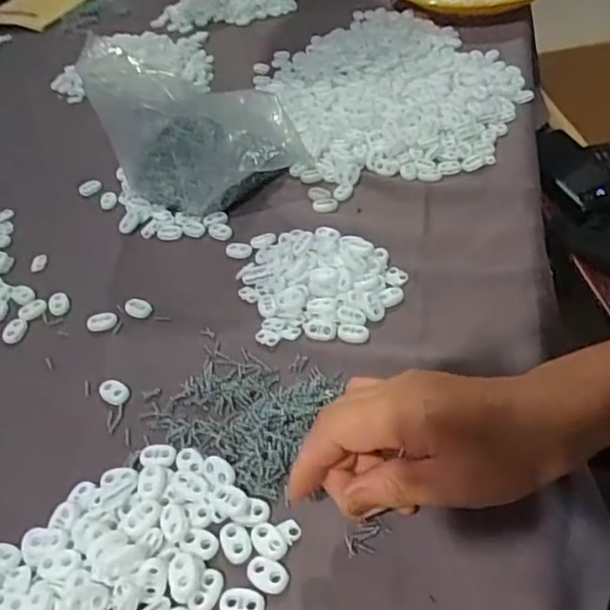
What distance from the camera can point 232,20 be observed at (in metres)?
0.849

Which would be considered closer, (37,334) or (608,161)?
(37,334)

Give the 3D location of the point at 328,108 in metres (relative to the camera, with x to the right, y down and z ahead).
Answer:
(0.025, -0.205, 0.624)

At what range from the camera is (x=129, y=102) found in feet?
1.494

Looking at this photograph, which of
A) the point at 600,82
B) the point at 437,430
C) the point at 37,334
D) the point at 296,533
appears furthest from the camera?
the point at 600,82

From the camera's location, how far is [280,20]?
84.0 cm

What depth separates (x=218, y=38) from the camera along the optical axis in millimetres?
804

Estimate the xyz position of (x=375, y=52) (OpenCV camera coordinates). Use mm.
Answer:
(85, -304, 719)

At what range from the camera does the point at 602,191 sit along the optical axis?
0.743 m

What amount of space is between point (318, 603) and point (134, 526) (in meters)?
0.107

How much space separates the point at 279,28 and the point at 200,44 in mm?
121

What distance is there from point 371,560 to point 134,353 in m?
0.224

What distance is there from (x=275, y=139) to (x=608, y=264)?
0.427 m

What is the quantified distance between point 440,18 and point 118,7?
485mm

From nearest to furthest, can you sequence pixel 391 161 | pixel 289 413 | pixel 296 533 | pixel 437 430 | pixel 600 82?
pixel 437 430 < pixel 296 533 < pixel 289 413 < pixel 391 161 < pixel 600 82

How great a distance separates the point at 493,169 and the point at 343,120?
0.159m

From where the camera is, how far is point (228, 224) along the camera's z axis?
1.712 feet

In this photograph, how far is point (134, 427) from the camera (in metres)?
0.386

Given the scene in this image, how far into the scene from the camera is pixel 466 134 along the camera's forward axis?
57.7cm

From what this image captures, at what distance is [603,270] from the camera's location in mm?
667

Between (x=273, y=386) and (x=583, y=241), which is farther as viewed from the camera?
(x=583, y=241)

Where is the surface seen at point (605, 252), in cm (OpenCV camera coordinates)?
(34.7, -6.1, 69.0)

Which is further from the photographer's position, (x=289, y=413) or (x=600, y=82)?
(x=600, y=82)
